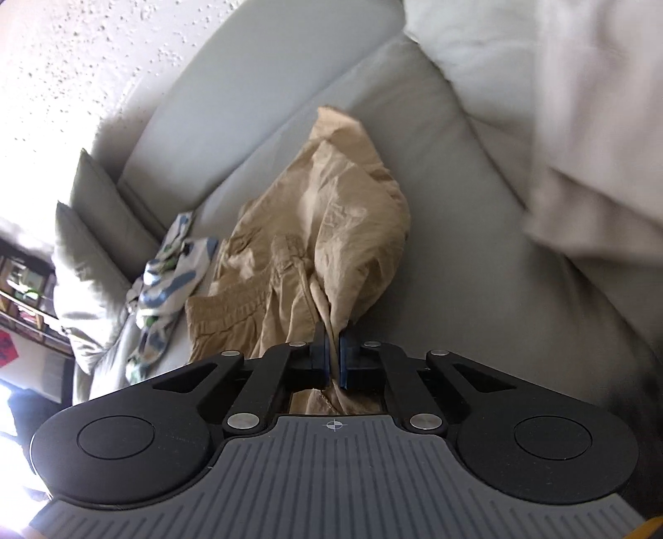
What depth would a depth sensor at the camera report for the patterned garment at pixel (x=166, y=273)? Use mm. Roughly is fine. Answer in a sentence. The range from the camera to the patterned garment at pixel (x=166, y=273) is 498 mm.
When you look at this photo, can you tell me which of the two, the spot at (x=116, y=134) or the spot at (x=213, y=343), is positioned farther away from the camera that took it? Answer in a sentence. Looking at the spot at (x=116, y=134) and the spot at (x=213, y=343), the one further back is the spot at (x=116, y=134).
Can you tell how far the spot at (x=177, y=353) is from the camera? Use mm. Roughly is fine. Answer in a sentence. Judging by eye, the spot at (x=177, y=353) is 419 mm from the camera.
The spot at (x=491, y=212) to the patterned garment at pixel (x=166, y=273), how far? Use mm. Roughly is fine. Answer in a sentence. The real-world distance between the spot at (x=491, y=212) and the patterned garment at pixel (x=166, y=273) is approximately 521 mm.
